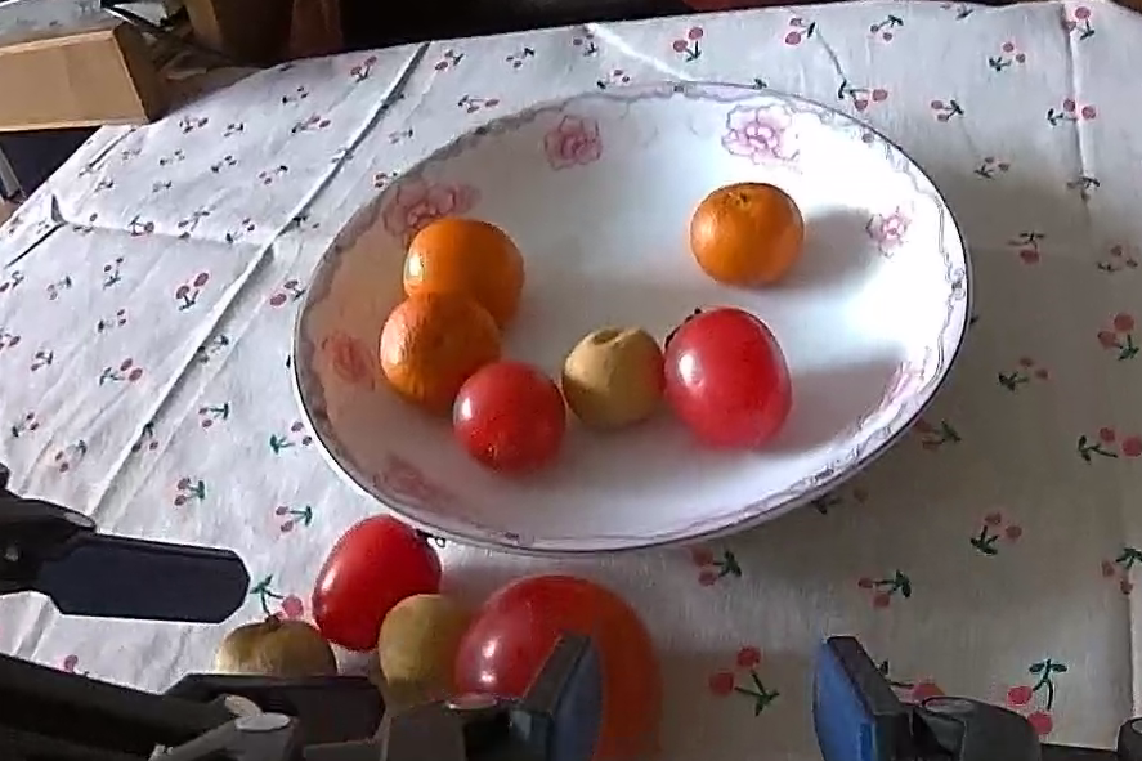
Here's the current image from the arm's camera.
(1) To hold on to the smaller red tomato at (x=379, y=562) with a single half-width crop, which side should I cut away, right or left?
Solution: right
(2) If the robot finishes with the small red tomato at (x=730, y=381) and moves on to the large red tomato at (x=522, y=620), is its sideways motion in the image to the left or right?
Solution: left
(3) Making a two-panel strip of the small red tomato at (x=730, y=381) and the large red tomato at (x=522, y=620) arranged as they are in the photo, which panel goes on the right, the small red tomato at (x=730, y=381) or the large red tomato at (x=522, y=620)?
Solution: the small red tomato
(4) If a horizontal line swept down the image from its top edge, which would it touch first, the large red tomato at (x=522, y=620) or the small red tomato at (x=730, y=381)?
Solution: the small red tomato
